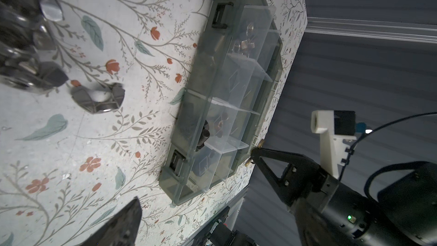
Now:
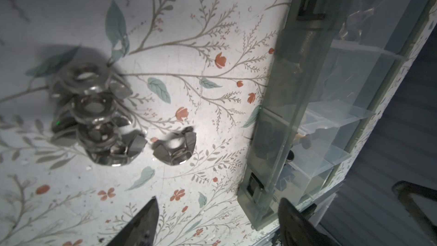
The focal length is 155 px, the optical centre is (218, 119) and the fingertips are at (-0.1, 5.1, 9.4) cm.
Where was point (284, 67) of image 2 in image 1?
[203, 62]
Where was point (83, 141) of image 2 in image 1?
out of view
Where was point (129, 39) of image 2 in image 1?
out of view
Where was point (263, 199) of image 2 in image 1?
[184, 168]
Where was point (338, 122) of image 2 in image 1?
[238, 108]
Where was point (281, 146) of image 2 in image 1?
[199, 117]
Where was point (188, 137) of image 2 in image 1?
[116, 91]
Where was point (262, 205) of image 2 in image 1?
[183, 175]
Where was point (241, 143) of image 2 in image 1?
[167, 120]
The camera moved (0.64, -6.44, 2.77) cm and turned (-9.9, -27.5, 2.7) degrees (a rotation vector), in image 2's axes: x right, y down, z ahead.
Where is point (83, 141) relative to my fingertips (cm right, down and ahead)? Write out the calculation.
Same point in image 1: out of view, so can't triangulate
Depth by eye ≈ 9.0 cm
Right of the camera = (x − centre x) × depth / focal length = (83 − 218) × 9.0 / 155 = -7.8 cm
Down from the camera = (y − centre y) × depth / focal length = (141 − 119) × 9.0 / 155 = 1.3 cm
From the fingertips = (right, down, depth) − fingertips = (-7.8, 1.3, 9.0) − (-0.1, 5.1, 9.4) = (-7.7, -3.8, -0.4) cm
Between the fingers? no
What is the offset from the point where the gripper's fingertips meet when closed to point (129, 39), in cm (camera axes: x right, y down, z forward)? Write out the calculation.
Same point in image 1: out of view, so can't triangulate
Depth by eye ≈ 9.4 cm
Right of the camera ≈ -5.4 cm
Down from the camera ≈ -4.5 cm
From the fingertips = (right, down, depth) − fingertips = (-5.4, -4.5, 9.4) − (-0.1, 5.1, 9.4) = (-5.3, -9.6, 0.0) cm
Between the fingers? no
